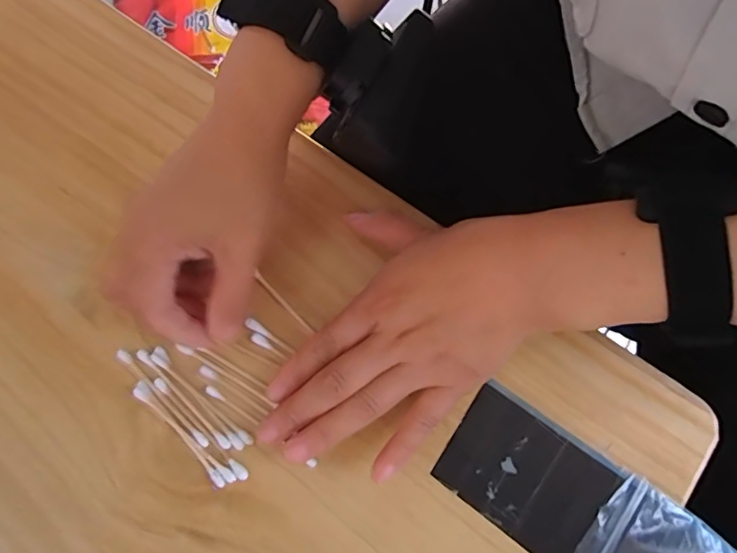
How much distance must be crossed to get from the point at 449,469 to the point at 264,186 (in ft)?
0.559

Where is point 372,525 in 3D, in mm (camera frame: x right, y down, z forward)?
(2, 125, 260)

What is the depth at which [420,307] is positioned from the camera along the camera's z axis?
24.8cm

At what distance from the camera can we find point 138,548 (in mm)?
256

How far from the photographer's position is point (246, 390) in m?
0.276

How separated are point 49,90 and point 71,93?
1.6 centimetres

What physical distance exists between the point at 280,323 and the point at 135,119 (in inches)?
6.63

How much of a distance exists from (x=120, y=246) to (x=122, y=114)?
13.4 centimetres

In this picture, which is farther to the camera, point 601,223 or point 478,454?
point 478,454

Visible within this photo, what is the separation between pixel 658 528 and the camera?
0.254m

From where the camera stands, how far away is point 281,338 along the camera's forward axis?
287 millimetres

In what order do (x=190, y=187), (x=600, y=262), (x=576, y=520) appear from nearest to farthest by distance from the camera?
(x=600, y=262) < (x=190, y=187) < (x=576, y=520)

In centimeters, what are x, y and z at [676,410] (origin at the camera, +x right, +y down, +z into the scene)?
(16.3, 7.1, 27.3)

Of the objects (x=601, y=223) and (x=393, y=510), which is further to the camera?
(x=393, y=510)

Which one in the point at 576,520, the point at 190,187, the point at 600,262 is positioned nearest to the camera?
the point at 600,262

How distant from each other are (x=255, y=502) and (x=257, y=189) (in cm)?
15.8

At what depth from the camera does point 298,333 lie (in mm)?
288

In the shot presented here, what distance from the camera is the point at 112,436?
27.2 cm

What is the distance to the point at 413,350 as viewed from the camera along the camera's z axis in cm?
25.2

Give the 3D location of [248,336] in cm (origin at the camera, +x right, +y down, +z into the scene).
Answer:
(-6.7, 3.3, 28.6)

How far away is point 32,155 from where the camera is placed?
325 mm

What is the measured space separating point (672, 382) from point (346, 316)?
17.8 cm
